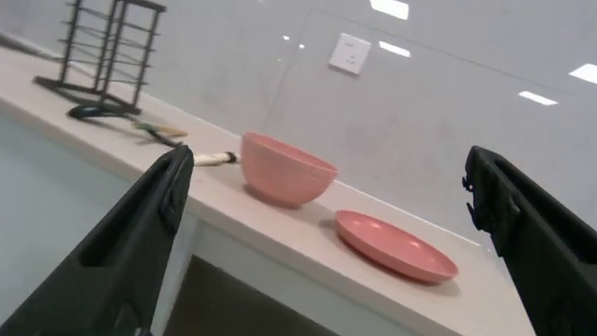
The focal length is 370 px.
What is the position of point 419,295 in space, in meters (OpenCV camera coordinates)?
(0.126, 0.133, 0.378)

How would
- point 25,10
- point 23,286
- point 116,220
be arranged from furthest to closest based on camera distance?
point 25,10
point 23,286
point 116,220

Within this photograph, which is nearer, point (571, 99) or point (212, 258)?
point (212, 258)

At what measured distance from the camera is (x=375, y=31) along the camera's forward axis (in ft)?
3.019

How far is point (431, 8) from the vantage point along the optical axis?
0.873 metres

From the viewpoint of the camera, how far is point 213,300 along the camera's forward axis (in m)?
0.410

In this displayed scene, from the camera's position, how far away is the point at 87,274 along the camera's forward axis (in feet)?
0.240

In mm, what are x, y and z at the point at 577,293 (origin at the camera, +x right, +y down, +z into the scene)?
(55, 25, 70)

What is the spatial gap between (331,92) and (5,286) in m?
0.767

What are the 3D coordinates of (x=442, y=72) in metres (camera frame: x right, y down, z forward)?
(0.348, -0.233, 0.870)

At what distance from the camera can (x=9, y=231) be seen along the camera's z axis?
523mm

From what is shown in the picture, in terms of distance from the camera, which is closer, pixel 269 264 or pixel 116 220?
pixel 116 220

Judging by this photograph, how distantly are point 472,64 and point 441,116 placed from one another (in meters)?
0.140

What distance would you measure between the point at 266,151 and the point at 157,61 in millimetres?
851

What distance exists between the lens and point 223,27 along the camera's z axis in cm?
107.0

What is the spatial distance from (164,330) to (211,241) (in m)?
0.130

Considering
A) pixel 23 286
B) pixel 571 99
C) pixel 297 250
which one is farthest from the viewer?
pixel 571 99

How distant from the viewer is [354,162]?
0.952 m

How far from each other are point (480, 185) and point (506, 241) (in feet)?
0.072

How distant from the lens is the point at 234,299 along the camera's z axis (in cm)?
40.1

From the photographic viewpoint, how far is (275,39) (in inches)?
39.97

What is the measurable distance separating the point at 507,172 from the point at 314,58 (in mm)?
923

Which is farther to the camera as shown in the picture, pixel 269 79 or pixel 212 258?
pixel 269 79
